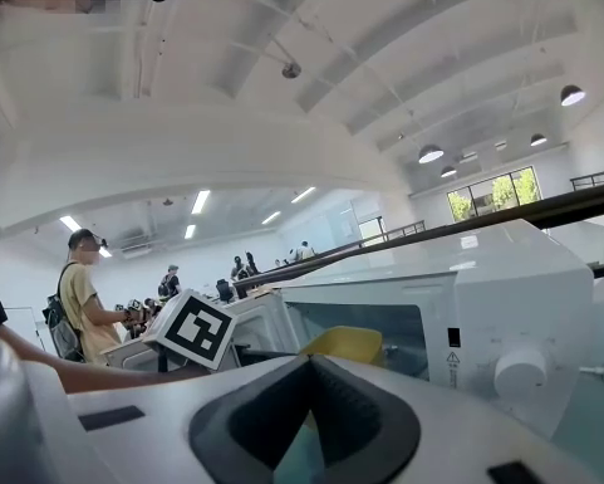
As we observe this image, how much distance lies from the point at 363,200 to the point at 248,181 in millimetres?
3818

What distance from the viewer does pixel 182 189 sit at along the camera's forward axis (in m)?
1.953

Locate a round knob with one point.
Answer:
[519,375]

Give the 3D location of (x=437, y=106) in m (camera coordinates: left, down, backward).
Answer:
(-3.129, -3.314, -3.417)

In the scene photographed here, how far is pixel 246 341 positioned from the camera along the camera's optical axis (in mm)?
348

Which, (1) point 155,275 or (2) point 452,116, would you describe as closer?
(2) point 452,116

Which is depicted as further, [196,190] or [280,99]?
[280,99]

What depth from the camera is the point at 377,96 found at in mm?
3314

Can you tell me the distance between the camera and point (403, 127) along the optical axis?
14.014 feet

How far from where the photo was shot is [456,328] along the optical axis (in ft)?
0.439

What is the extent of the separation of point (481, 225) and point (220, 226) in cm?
581.3

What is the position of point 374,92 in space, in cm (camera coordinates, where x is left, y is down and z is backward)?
(-141.4, -305.9, -319.8)

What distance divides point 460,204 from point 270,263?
245.69 inches

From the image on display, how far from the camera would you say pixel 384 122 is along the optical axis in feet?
13.108

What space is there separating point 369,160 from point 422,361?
523.4cm

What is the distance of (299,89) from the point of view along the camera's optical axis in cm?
292.3

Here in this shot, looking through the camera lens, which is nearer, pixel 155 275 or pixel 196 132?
pixel 196 132

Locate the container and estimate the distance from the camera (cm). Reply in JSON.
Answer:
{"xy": [347, 342], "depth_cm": 29.4}

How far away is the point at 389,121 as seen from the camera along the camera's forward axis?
3.961m
